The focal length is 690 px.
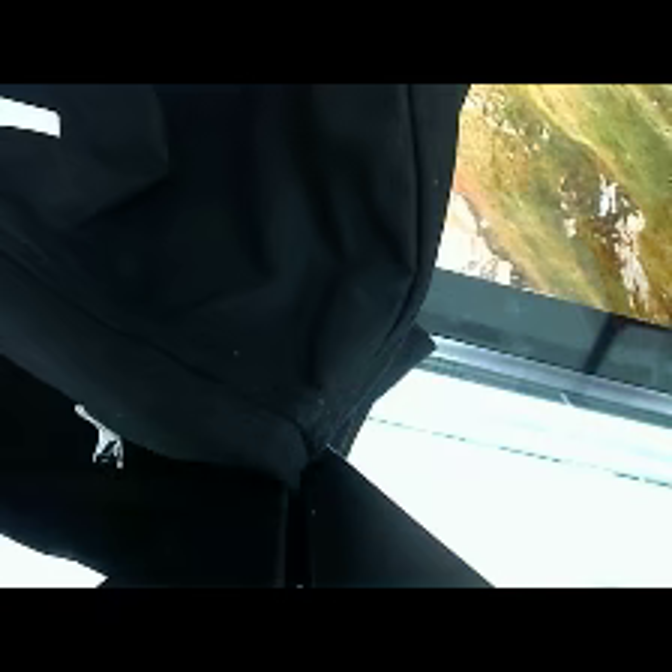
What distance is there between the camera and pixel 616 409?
426mm

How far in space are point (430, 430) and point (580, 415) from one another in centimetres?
9.3

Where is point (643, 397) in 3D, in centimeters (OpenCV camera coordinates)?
(21.5, 1.5, 42.3)

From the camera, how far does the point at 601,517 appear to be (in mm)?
462

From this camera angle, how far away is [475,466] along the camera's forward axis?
44.4cm

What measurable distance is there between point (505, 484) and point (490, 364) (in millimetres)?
89

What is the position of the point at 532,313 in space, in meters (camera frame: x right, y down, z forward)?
(0.140, -0.034, 0.400)

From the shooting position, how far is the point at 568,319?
401mm

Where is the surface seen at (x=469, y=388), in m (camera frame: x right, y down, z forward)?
(0.108, 0.010, 0.419)

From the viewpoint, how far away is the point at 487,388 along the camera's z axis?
41.9 centimetres

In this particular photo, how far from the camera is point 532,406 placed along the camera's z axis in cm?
42.5

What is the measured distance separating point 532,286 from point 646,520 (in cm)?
19.4

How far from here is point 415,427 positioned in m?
0.43

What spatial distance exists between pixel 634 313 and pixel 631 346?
0.02 metres

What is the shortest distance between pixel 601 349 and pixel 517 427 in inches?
2.67

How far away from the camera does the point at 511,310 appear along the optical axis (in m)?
0.40

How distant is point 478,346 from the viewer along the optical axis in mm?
408

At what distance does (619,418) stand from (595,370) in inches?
1.54
